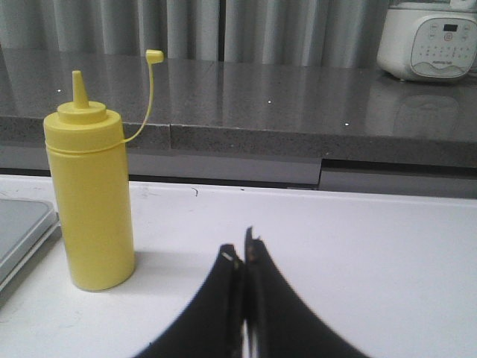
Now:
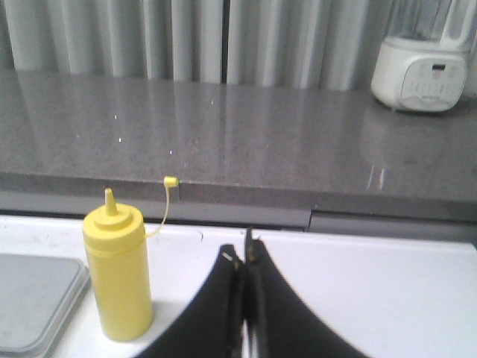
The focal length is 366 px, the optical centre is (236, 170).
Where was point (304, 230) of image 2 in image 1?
[313, 188]
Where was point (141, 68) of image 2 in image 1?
[134, 48]
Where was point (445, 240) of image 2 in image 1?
[473, 195]
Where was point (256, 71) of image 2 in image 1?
[255, 49]
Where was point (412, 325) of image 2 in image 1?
[450, 273]
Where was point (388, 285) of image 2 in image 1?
[416, 235]
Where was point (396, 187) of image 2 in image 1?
[418, 132]
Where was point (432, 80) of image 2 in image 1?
[444, 42]
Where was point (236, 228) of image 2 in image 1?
[237, 186]
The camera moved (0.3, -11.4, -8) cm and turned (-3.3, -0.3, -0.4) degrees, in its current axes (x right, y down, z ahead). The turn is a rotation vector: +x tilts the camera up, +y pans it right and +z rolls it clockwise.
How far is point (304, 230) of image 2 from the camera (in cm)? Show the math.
Match in image 1: (313, 188)
Lens distortion: small
Corrected for the turn = (313, 188) rotated by (3.3, 0.3, 0.4) degrees = (315, 167)
Parallax in y = 167 - 230 = -63 px
Pixels from centre = 167 - 170 = -3 px
Depth = (focal length * move down - pixels from centre * move ahead) / parallax = (366 * (-11.4) - (-3) * (-8)) / (-63) = (-4172.4 - 24) / (-63) = -4196.4 / (-63) = 66.6 cm
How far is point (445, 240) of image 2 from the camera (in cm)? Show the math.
Match in image 1: (473, 195)
Lens distortion: small
Corrected for the turn = (473, 195) rotated by (3.3, 0.3, 0.4) degrees = (475, 176)
Parallax in y = 176 - 240 = -64 px
Pixels from centre = 176 - 170 = 6 px
Depth = (focal length * move down - pixels from centre * move ahead) / parallax = (366 * (-11.4) - 6 * (-8)) / (-64) = (-4172.4 - (-48)) / (-64) = -4124.4 / (-64) = 64.4 cm
